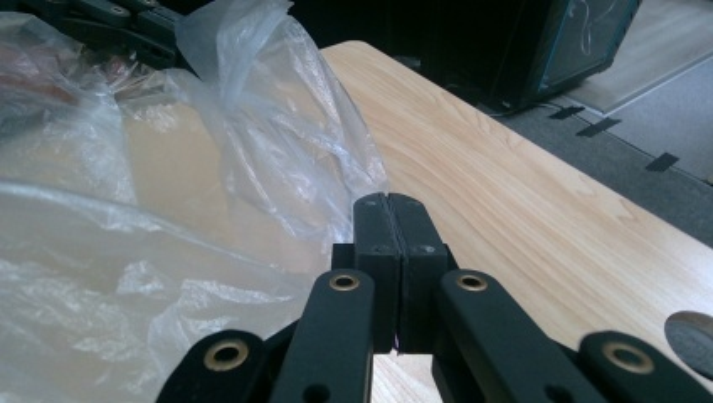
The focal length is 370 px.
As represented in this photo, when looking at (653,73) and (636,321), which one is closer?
(636,321)

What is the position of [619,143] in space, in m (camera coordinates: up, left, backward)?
(0.220, -1.006, -1.380)

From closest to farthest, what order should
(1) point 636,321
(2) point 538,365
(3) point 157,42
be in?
(2) point 538,365
(3) point 157,42
(1) point 636,321

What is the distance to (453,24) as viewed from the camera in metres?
1.333

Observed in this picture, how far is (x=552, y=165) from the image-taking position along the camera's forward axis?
0.365 meters

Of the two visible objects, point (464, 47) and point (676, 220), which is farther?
point (464, 47)

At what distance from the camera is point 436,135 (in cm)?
40.6

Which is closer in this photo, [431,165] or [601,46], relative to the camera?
[431,165]

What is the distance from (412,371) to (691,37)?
263.8 cm

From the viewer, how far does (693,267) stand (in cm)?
27.8

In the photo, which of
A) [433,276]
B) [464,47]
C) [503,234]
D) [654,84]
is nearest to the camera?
[433,276]

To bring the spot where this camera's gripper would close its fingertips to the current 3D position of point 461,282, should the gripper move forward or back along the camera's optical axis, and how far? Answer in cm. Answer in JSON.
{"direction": "back", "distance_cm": 4.4}

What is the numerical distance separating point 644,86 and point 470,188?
1.835 metres

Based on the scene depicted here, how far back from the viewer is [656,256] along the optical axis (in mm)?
287

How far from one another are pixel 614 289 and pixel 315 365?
0.299 meters

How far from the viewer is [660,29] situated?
202.7 cm

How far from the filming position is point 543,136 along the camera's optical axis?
4.677ft

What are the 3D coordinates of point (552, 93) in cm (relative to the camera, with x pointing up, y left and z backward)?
(45.4, -82.7, -152.7)

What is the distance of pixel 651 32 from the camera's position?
6.556 ft

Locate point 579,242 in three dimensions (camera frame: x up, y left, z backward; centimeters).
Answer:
(-3.4, -18.4, -29.9)

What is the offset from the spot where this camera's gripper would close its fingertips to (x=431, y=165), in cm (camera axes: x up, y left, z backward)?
(4.3, -6.8, -25.9)

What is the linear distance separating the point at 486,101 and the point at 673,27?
4.870 feet

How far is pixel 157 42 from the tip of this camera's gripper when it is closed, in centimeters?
14.0

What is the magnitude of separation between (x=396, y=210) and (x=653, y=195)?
4.819ft

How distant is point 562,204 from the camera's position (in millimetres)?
328

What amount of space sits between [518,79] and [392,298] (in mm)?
1489

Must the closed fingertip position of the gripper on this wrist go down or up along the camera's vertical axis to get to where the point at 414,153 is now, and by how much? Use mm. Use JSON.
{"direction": "up", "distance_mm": 57}
